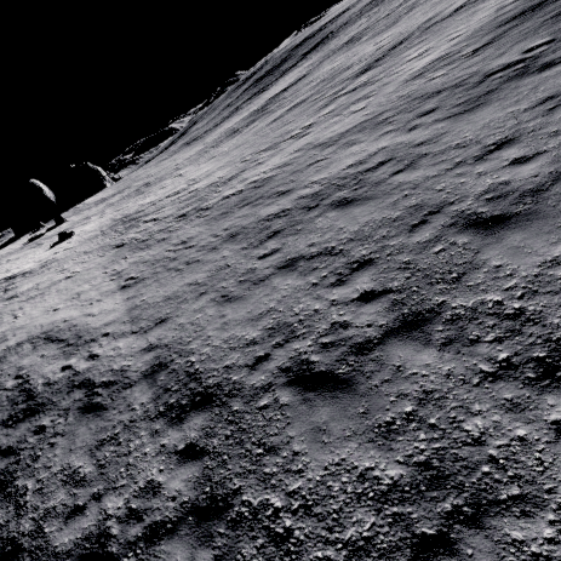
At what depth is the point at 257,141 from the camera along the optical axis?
26792mm

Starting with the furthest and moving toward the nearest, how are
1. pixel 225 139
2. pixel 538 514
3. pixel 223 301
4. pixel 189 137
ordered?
pixel 189 137, pixel 225 139, pixel 223 301, pixel 538 514

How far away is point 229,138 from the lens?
127 ft

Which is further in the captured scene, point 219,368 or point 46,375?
point 46,375

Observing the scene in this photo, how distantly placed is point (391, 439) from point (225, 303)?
579 cm

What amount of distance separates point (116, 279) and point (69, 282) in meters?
4.13

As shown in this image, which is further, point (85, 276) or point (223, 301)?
point (85, 276)

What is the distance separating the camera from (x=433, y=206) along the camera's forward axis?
8242 millimetres

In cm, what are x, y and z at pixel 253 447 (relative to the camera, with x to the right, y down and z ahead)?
(-41, 253, 569)

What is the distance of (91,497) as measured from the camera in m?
6.44

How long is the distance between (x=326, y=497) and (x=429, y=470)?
4.12 ft

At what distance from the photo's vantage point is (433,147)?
1052 cm

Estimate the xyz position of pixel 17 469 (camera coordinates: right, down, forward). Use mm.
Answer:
(-5834, 4188, 8097)

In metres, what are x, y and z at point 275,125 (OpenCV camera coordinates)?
(-0.42, -10.85, 28.18)

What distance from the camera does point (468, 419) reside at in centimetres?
445

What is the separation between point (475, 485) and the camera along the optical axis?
153 inches

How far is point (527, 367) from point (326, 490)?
279 centimetres

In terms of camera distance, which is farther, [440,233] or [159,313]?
[159,313]

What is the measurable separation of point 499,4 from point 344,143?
10.9 meters

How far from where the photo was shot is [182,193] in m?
25.0

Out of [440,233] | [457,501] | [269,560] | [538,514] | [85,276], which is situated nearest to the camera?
[538,514]

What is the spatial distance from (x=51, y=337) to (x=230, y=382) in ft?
31.1

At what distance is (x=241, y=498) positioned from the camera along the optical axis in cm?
512
